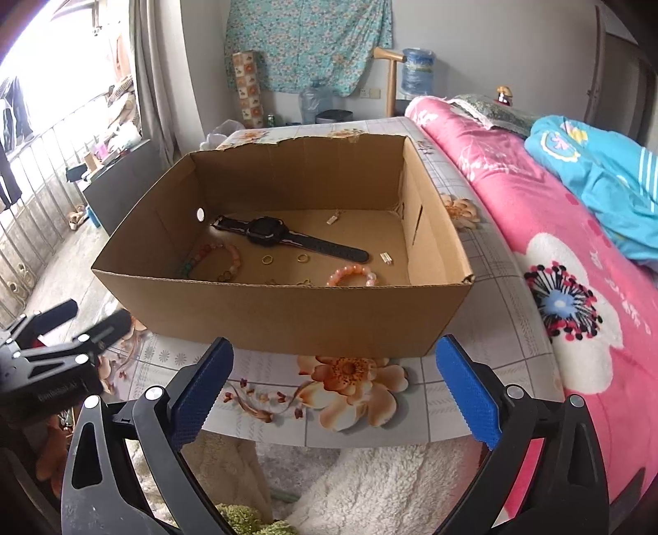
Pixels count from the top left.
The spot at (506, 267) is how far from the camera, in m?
about 0.252 metres
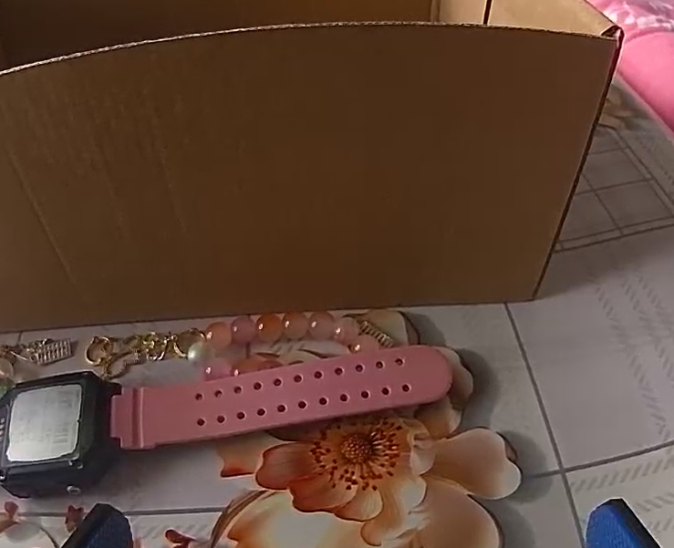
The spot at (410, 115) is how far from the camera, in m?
about 0.129 metres
